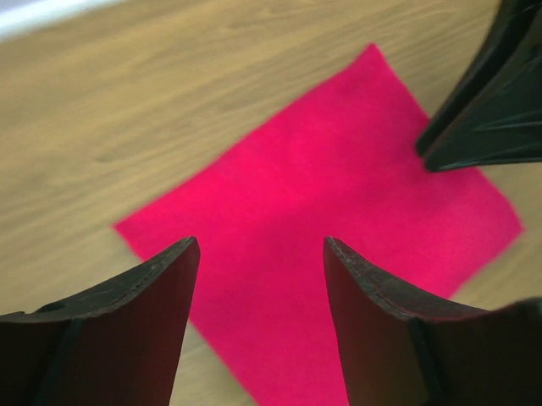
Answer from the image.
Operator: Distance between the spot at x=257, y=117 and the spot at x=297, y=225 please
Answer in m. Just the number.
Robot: 0.107
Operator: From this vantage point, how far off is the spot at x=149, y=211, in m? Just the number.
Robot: 0.275
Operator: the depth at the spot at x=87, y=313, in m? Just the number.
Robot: 0.068
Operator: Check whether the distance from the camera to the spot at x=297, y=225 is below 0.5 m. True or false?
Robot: true
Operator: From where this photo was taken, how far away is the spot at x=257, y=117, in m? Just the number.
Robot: 0.304
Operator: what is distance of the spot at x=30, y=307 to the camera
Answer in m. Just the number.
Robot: 0.255
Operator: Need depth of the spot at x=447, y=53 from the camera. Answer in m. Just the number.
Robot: 0.340
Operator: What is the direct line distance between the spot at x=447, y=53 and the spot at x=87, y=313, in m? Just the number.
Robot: 0.394
